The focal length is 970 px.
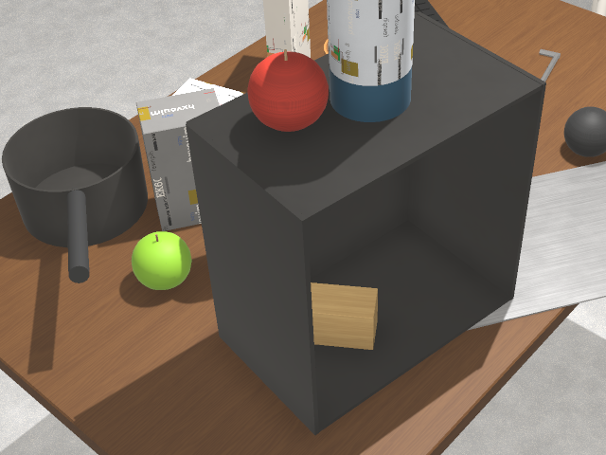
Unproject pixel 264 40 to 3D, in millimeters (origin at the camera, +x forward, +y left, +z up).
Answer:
(1553, 61, 299)

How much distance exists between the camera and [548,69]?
144.5cm

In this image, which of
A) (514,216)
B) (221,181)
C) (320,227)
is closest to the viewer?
(221,181)

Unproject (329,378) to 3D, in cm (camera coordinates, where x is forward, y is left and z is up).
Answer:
(104.2, -2.9, -16.2)

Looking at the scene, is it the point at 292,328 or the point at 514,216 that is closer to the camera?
the point at 292,328

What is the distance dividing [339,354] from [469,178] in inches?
9.52

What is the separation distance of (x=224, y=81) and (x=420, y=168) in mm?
444

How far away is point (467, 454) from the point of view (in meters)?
2.03

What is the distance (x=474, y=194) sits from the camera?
1.08 m

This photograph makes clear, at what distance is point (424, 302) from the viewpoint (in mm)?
1116

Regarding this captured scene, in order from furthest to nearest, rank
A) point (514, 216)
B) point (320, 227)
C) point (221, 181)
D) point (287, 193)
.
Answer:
point (320, 227) → point (514, 216) → point (221, 181) → point (287, 193)

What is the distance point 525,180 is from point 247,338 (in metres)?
0.33

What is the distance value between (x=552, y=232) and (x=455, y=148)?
8.31 inches

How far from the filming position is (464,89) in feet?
3.00

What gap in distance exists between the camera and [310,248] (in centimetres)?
111.9

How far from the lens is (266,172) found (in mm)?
840

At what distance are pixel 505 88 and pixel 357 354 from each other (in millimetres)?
335

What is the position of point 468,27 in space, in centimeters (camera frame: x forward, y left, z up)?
(155.4, -26.5, 32.1)

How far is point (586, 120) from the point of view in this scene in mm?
1262

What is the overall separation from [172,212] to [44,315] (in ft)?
0.66

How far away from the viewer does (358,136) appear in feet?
2.85

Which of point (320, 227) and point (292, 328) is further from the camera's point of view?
point (320, 227)
